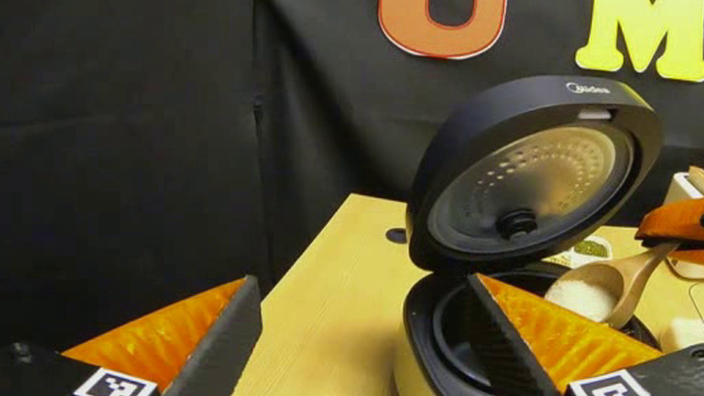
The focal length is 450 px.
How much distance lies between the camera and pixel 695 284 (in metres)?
0.561

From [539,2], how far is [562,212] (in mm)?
620

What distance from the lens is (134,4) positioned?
2.093 feet

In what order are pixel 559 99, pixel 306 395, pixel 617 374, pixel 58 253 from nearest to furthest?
pixel 617 374 < pixel 559 99 < pixel 306 395 < pixel 58 253

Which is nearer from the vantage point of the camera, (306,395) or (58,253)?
(306,395)

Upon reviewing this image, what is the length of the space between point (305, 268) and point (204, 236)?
0.412m

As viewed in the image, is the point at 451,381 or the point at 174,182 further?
the point at 174,182

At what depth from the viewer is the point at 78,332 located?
0.746m

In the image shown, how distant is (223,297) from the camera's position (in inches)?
5.69

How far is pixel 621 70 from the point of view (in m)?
0.770

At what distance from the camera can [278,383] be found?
0.437 metres

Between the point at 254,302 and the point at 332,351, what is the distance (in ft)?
1.245

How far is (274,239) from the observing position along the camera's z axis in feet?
3.738

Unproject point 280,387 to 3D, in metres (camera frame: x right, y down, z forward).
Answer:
(-0.078, 0.239, 0.431)

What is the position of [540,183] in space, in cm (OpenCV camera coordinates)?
(16.8, -0.8, 36.7)

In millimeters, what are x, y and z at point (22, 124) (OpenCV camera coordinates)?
(-540, -91, 555)

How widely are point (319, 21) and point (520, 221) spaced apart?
0.700 m

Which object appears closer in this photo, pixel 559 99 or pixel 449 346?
pixel 559 99

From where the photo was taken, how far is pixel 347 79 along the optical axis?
2.981ft

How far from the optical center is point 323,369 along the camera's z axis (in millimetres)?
467

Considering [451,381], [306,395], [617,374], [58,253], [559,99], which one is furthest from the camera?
[58,253]

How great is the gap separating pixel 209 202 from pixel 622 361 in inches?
37.35

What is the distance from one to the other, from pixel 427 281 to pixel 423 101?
577mm
